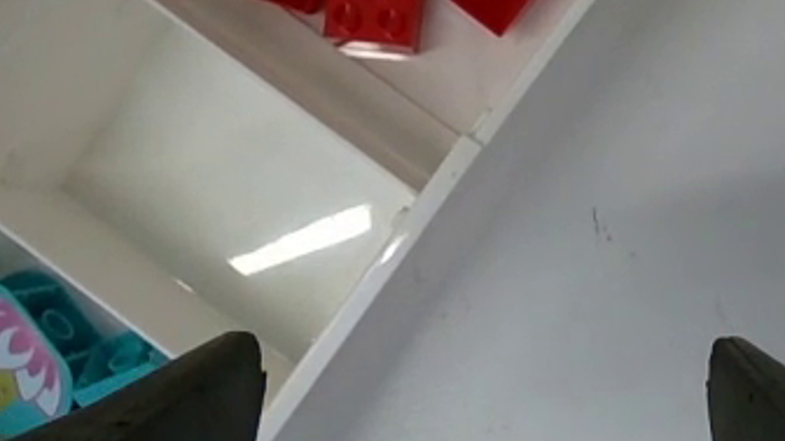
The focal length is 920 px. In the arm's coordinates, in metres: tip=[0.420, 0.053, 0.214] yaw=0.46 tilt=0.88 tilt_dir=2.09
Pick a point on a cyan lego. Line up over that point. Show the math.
Cyan lego: pixel (17, 353)
Spot straight below the gripper: (539, 297)
Offset right in the image: about -0.179 m
Offset up in the image: about -0.019 m
Image right, in the arm's axes = (cos(yaw), sin(yaw)) = (cos(0.46), sin(0.46)) = (0.896, 0.444)
Image up, in the arm's axes = (-sin(yaw), cos(yaw)) = (-0.444, 0.896)
Move = offset right * image right + offset up * image up = -0.179 * (0.896, 0.444) + (-0.019) * (-0.444, 0.896) = (-0.152, -0.096) m
New position = tip + move = (0.420, 0.053) + (-0.152, -0.096) = (0.268, -0.043) m
Length of the move = sqrt((-0.152)^2 + (-0.096)^2) = 0.180 m
Lined up before the move (within 0.02 m)? 0.180 >= 0.02, so no
